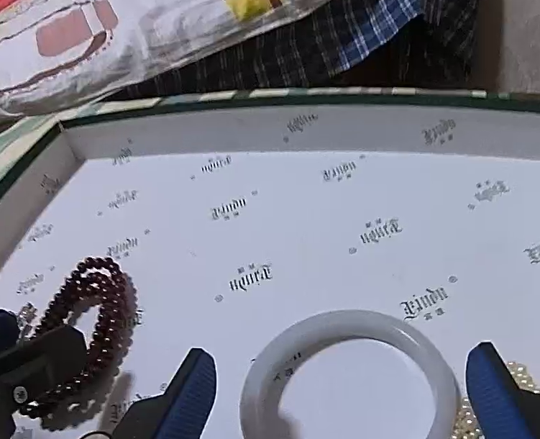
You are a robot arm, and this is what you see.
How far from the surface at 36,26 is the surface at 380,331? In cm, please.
74.0 centimetres
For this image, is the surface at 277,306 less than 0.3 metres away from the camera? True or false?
true
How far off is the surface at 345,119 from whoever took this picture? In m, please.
0.224 metres
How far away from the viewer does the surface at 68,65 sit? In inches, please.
21.2 inches
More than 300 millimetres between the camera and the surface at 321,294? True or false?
false
